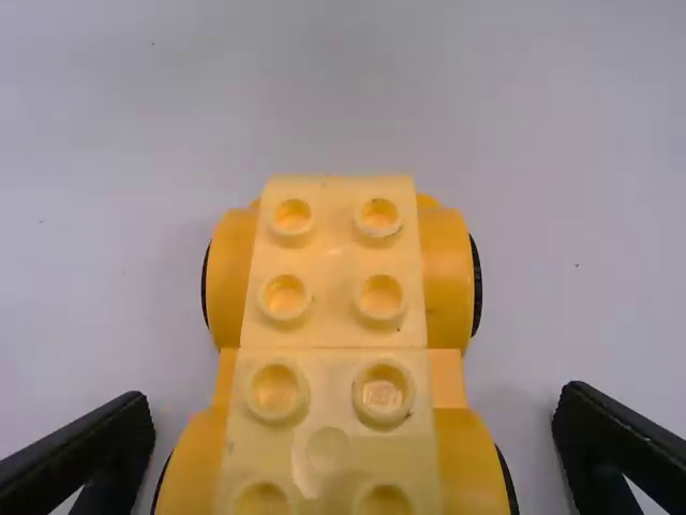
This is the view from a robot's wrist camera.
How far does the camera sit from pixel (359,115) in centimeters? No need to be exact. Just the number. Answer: 15
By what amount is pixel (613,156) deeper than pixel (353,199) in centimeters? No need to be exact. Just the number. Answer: 6
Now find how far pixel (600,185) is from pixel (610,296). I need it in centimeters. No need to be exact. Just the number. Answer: 4
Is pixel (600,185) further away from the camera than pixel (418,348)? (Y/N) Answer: Y
